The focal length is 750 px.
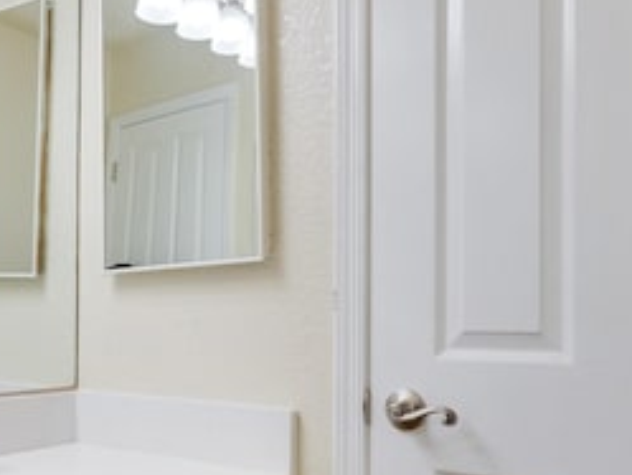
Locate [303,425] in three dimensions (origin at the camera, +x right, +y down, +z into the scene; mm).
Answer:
(-26, 330, 1305)

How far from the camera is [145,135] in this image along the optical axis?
60.6 inches

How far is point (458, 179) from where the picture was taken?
1215 mm

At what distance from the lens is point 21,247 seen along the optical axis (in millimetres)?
1554

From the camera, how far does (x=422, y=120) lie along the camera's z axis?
4.08 feet

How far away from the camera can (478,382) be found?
3.84 ft

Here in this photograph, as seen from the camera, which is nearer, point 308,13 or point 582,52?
point 582,52

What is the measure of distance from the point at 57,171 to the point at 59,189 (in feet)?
0.13

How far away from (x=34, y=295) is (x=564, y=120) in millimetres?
1061

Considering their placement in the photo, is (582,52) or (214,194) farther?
(214,194)

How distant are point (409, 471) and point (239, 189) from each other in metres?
0.58

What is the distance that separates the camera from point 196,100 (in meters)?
1.48

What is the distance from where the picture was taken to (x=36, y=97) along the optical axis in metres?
1.62

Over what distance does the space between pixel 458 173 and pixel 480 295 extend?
188 mm

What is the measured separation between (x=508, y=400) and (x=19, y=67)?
1186 millimetres

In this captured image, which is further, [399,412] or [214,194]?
[214,194]

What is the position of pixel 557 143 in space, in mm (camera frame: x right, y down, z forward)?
(323, -125, 1157)

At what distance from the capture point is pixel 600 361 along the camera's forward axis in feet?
3.59

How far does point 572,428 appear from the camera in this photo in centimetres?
110

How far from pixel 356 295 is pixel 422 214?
0.17 m

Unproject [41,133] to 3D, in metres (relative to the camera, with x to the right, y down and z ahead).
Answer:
(-0.62, -0.24, 1.63)
